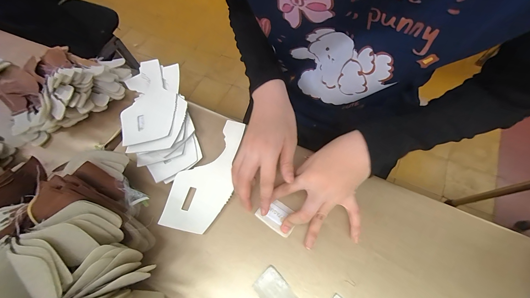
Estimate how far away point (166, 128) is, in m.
0.37
